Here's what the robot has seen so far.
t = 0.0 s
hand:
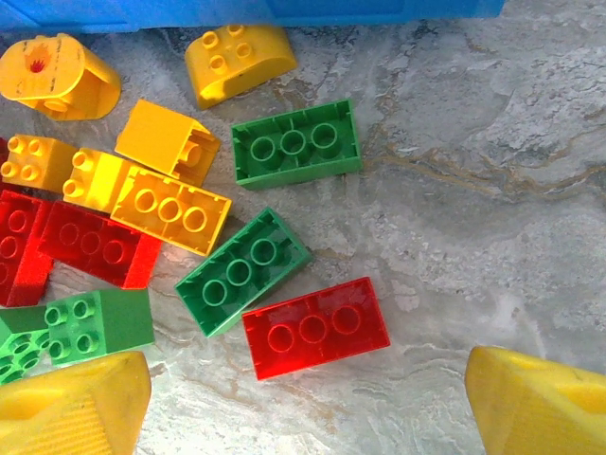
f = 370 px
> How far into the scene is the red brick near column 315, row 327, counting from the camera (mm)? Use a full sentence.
Looking through the camera, the red brick near column 315, row 327 is about 173 millimetres away.
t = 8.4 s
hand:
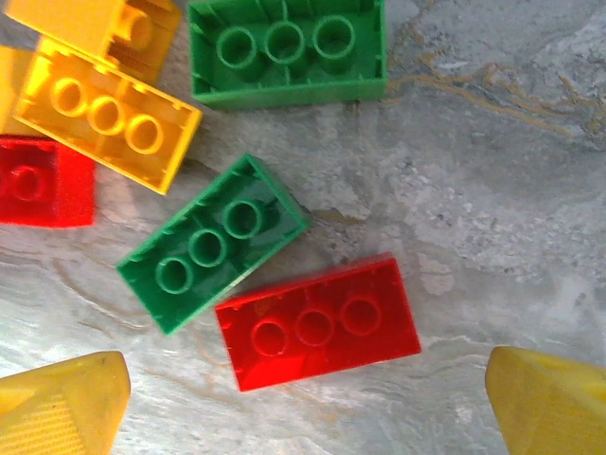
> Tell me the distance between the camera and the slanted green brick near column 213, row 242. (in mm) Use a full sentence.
The camera depth at the slanted green brick near column 213, row 242 is 134 millimetres.
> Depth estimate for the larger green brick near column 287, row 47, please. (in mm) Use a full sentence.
The range from the camera to the larger green brick near column 287, row 47 is 126 millimetres.
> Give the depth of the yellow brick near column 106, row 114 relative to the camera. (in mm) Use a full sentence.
The yellow brick near column 106, row 114 sits 130 millimetres from the camera.
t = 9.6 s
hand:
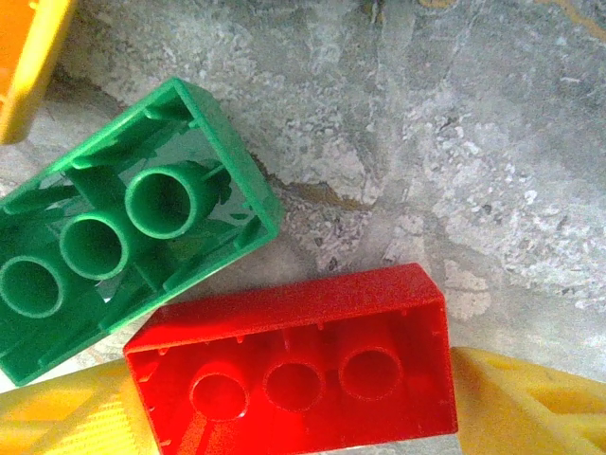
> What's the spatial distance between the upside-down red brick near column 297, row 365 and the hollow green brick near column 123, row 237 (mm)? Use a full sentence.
As the crow flies, the upside-down red brick near column 297, row 365 to the hollow green brick near column 123, row 237 is 44 millimetres.
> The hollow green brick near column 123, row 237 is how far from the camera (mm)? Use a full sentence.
By my estimate, the hollow green brick near column 123, row 237 is 67 millimetres from the camera.
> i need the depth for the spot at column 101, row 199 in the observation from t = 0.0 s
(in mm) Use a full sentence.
The spot at column 101, row 199 in the observation from t = 0.0 s lies at roughly 204 millimetres from the camera.
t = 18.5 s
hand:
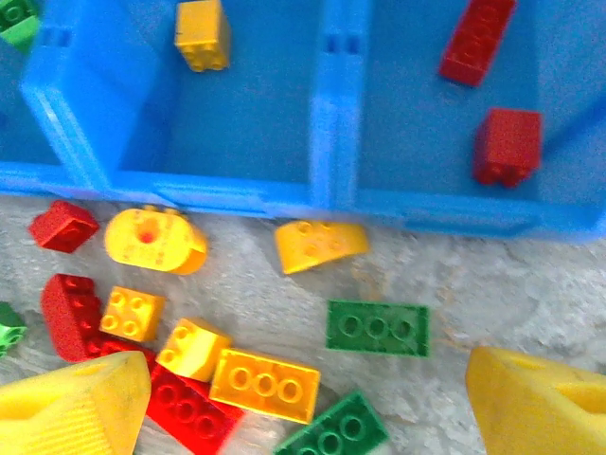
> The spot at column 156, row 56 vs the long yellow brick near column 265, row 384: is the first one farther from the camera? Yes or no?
yes
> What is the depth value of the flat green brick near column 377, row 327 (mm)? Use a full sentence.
The camera sees the flat green brick near column 377, row 327 at a depth of 232 millimetres.
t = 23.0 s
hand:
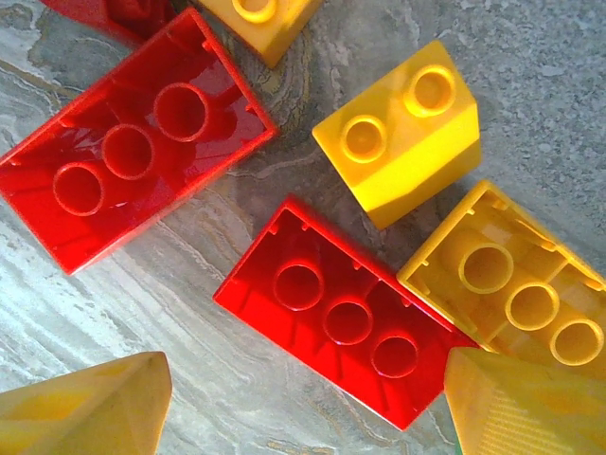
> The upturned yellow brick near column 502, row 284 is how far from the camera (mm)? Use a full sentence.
Seen from the camera, the upturned yellow brick near column 502, row 284 lies at a depth of 91 millimetres.
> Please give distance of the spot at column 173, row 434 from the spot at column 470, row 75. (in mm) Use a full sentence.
The spot at column 173, row 434 and the spot at column 470, row 75 are 150 millimetres apart.
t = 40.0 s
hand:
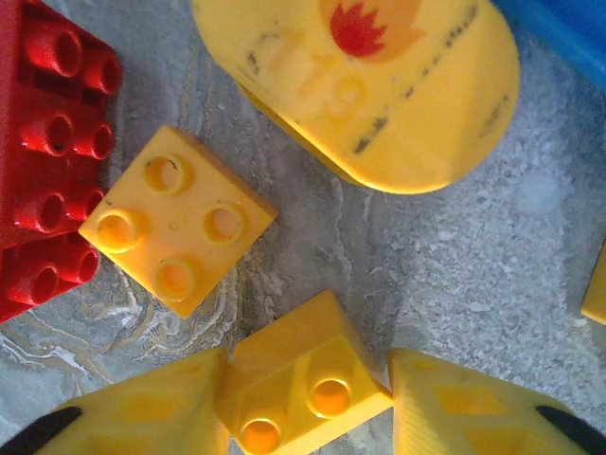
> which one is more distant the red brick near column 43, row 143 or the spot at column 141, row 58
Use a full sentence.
Measured from the camera, the farther of the red brick near column 43, row 143 and the spot at column 141, row 58 is the spot at column 141, row 58.
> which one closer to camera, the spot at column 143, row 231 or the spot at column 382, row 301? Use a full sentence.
Of the spot at column 382, row 301 and the spot at column 143, row 231, the one nearer the lens is the spot at column 143, row 231.
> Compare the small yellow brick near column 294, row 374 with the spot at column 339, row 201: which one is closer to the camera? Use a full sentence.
The nearer to the camera, of the small yellow brick near column 294, row 374 and the spot at column 339, row 201, is the small yellow brick near column 294, row 374.
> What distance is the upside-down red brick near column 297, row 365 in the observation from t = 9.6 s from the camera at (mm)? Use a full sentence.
Along the camera's viewing axis, the upside-down red brick near column 297, row 365 in the observation from t = 9.6 s is 80 millimetres out.
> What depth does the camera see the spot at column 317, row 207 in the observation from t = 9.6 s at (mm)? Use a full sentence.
Looking through the camera, the spot at column 317, row 207 in the observation from t = 9.6 s is about 88 millimetres away.
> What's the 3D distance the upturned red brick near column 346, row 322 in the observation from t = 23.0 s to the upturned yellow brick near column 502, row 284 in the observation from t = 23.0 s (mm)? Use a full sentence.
A straight line from the upturned red brick near column 346, row 322 in the observation from t = 23.0 s to the upturned yellow brick near column 502, row 284 in the observation from t = 23.0 s would be 40 millimetres long.
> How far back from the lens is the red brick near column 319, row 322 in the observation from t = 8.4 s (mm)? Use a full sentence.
The estimated depth of the red brick near column 319, row 322 in the observation from t = 8.4 s from the camera is 126 millimetres.
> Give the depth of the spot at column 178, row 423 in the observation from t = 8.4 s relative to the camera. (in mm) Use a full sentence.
The spot at column 178, row 423 in the observation from t = 8.4 s lies at roughly 158 millimetres from the camera.
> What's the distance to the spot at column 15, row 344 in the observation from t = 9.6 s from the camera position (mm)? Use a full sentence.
In camera coordinates, the spot at column 15, row 344 in the observation from t = 9.6 s has a depth of 74 millimetres.
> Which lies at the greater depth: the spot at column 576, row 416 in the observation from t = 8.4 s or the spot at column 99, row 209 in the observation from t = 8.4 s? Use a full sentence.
Given the spot at column 576, row 416 in the observation from t = 8.4 s and the spot at column 99, row 209 in the observation from t = 8.4 s, the farther one from the lens is the spot at column 99, row 209 in the observation from t = 8.4 s.
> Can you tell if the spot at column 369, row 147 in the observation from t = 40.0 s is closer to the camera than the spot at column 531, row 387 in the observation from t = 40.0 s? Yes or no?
yes
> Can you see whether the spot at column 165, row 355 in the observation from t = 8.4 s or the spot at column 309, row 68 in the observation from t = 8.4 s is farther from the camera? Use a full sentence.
Between the spot at column 165, row 355 in the observation from t = 8.4 s and the spot at column 309, row 68 in the observation from t = 8.4 s, the greater distance from the camera belongs to the spot at column 165, row 355 in the observation from t = 8.4 s.
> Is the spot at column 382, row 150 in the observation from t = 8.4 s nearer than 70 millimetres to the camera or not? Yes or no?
no
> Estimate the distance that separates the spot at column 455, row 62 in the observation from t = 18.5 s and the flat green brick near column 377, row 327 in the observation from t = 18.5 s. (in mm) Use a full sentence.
The spot at column 455, row 62 in the observation from t = 18.5 s and the flat green brick near column 377, row 327 in the observation from t = 18.5 s are 193 millimetres apart.
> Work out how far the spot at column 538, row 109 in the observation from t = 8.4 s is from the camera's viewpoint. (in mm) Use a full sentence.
The distance between the lens and the spot at column 538, row 109 in the observation from t = 8.4 s is 127 millimetres.
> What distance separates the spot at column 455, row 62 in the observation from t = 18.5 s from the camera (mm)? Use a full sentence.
The depth of the spot at column 455, row 62 in the observation from t = 18.5 s is 261 millimetres.
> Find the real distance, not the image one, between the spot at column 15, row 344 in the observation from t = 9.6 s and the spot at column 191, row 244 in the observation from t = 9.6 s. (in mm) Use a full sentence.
As the crow flies, the spot at column 15, row 344 in the observation from t = 9.6 s to the spot at column 191, row 244 in the observation from t = 9.6 s is 40 millimetres.
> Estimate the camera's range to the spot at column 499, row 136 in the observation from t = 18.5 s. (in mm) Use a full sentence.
The camera depth at the spot at column 499, row 136 in the observation from t = 18.5 s is 235 millimetres.
